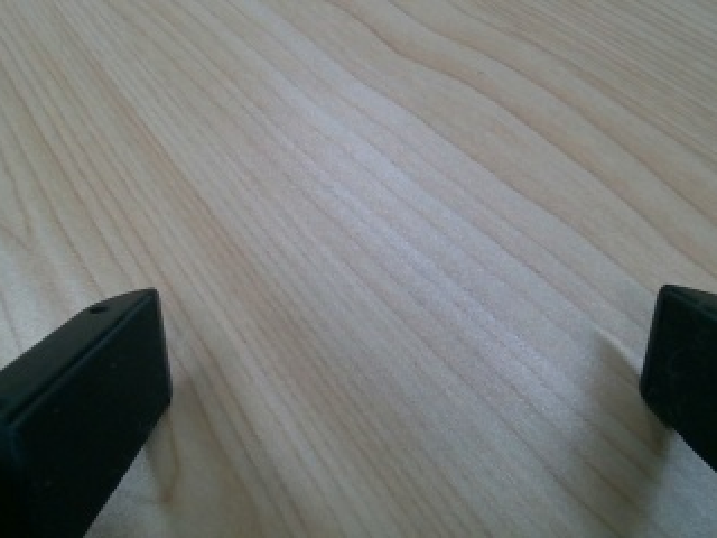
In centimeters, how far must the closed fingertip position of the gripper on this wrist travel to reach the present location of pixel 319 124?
5.0

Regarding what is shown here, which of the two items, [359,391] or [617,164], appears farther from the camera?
[617,164]

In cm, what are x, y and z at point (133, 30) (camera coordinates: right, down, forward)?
(-6.7, -7.1, 14.4)

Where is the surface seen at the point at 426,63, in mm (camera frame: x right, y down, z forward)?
(19, -58, 137)

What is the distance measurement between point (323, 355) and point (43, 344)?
49 mm

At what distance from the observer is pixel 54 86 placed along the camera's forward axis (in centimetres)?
13.4

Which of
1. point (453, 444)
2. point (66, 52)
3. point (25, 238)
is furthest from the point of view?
point (66, 52)

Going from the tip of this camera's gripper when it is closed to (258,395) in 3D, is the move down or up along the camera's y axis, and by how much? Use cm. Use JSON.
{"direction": "down", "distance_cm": 1.8}

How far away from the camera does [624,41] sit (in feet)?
0.47

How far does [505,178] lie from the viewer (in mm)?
119

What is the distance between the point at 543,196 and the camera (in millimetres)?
116

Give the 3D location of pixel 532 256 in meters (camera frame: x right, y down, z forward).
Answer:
(0.039, -0.003, 0.109)

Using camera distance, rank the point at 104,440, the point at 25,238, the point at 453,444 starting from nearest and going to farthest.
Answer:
the point at 104,440
the point at 453,444
the point at 25,238

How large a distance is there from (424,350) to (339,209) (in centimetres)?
3.9

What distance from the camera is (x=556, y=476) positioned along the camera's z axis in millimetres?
88

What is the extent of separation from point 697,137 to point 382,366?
10.3cm

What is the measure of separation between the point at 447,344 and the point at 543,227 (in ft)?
0.12

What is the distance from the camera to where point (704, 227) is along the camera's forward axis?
0.11 m

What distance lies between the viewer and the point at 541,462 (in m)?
0.09

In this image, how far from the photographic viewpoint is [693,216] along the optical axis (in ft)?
0.37

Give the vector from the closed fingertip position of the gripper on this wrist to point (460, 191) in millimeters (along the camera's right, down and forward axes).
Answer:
(15, -25, 5)

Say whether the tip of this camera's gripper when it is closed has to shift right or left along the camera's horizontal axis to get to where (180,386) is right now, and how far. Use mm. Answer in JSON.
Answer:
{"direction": "left", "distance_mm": 44}

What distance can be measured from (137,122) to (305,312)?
0.234 feet

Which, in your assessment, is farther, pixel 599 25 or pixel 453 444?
pixel 599 25

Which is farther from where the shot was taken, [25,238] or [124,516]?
[25,238]

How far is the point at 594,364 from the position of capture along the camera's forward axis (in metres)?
0.10

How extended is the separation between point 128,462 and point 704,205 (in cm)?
13.2
